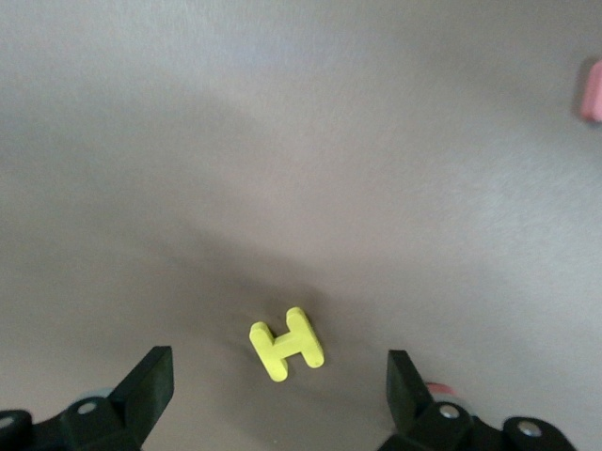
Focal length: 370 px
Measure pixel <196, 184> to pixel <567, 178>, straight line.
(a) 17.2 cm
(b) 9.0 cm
(a) 17.2 cm
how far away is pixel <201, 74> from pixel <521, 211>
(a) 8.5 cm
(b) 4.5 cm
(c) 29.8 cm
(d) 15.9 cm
(d) 15.9 cm
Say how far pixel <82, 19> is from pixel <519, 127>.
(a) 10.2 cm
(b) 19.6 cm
(b) 19.6 cm
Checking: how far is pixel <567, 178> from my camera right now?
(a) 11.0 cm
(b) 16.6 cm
(b) 16.6 cm
